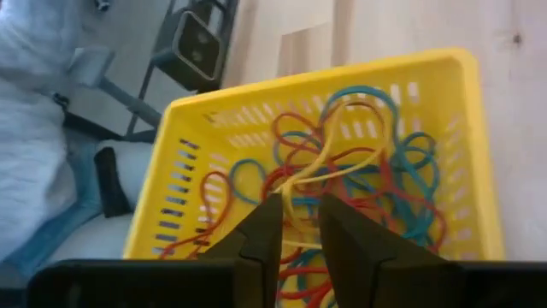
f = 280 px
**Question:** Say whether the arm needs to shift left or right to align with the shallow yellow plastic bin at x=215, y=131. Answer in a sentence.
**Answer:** Measured against the claw, the shallow yellow plastic bin at x=215, y=131 lies left.

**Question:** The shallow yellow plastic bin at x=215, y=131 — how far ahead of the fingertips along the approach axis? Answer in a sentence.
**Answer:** Projected onto the approach axis, the distance from the fingertips to the shallow yellow plastic bin at x=215, y=131 comes to 3.0 inches.

